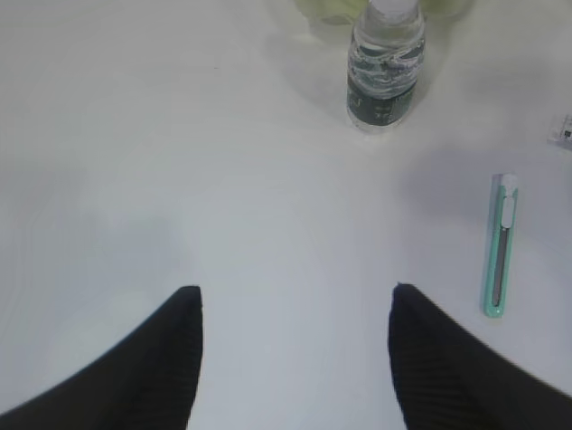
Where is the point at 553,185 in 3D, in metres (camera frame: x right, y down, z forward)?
(0.244, -0.027, 0.408)

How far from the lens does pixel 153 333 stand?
0.092m

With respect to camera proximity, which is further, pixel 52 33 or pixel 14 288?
pixel 52 33

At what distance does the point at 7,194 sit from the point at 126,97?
16.0cm

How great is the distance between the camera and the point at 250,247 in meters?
0.428

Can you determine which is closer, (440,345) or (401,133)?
(440,345)

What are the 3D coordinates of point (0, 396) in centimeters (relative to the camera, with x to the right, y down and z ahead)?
(-26.6, 16.9, 42.3)

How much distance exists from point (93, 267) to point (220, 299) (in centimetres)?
13.3

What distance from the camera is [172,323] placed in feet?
0.313

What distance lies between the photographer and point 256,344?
1.331 feet

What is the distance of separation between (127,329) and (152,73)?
270 mm

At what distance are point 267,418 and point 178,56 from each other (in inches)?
14.88

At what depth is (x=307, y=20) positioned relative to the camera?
0.482 m

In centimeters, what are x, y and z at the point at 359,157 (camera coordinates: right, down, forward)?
(7.2, -5.6, 43.6)

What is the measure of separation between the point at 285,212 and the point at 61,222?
0.229 m

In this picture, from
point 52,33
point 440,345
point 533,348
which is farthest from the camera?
point 52,33

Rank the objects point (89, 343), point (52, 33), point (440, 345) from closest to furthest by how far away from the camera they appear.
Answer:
1. point (440, 345)
2. point (89, 343)
3. point (52, 33)

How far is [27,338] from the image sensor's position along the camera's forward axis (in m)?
0.433

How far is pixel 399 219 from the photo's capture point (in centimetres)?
41.7

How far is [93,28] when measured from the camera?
513mm

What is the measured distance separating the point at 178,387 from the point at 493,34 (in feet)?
1.570

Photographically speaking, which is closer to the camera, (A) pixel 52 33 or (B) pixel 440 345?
(B) pixel 440 345

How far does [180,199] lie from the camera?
0.448 meters
